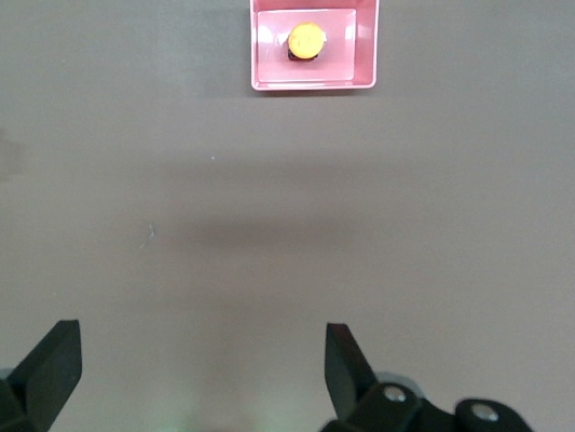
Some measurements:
hand-frame displacement to the yellow button = Right 9.4 cm, up 18.3 cm, forward 31.5 cm
